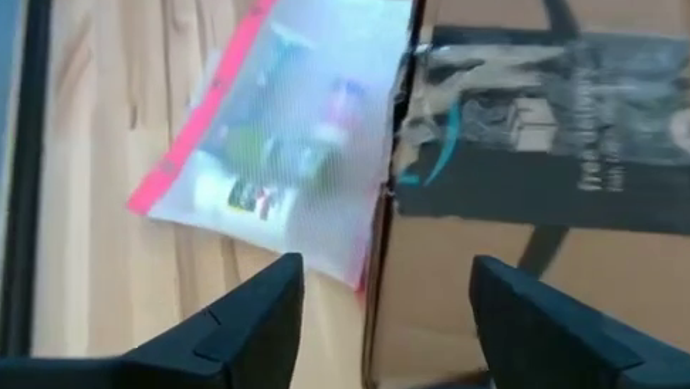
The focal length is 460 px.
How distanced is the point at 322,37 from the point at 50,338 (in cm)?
41.3

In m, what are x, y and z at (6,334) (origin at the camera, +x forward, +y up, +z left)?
(0.429, -0.132, 0.320)

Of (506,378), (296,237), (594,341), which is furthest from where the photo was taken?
(296,237)

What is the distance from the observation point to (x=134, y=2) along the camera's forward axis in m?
0.598

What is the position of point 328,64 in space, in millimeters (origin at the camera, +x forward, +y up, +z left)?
(502, 141, 18)

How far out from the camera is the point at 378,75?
488mm

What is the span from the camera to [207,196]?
1.464ft

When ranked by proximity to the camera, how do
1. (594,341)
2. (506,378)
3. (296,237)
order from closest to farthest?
(594,341) < (506,378) < (296,237)

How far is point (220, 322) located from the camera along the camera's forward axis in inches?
2.76

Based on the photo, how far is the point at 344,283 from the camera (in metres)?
0.423

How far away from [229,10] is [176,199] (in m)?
0.264

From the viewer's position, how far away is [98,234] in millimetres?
465

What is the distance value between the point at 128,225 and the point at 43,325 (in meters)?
0.120

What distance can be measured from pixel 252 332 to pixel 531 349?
0.149ft

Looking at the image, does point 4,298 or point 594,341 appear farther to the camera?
point 4,298

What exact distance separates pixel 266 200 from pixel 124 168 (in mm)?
180

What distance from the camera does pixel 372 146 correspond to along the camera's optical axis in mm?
452

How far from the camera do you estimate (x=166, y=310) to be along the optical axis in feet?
1.401

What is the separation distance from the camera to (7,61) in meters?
0.567

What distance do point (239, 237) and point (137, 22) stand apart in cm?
34.4

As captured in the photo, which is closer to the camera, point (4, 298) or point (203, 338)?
point (203, 338)

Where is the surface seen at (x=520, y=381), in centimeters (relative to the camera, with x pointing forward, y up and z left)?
(8.0, -3.3, -3.1)
